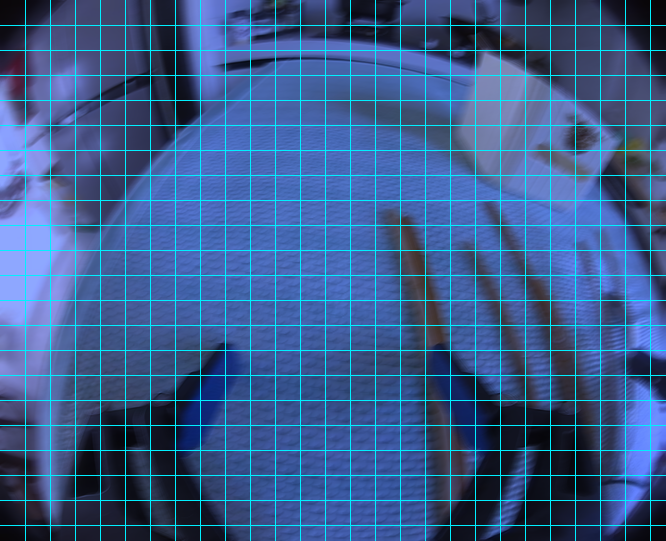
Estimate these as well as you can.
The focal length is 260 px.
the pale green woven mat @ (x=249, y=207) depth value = 0.17 metres
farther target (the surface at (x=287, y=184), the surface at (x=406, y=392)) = The surface at (x=287, y=184)
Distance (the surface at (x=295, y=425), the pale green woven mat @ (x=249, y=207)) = 0.14 metres
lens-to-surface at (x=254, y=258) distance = 0.15 metres
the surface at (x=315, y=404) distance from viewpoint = 0.11 metres
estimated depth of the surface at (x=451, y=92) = 0.39 metres
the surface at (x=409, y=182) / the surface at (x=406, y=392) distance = 0.16 metres
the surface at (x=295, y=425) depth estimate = 0.10 metres
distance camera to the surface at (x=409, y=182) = 0.19 metres
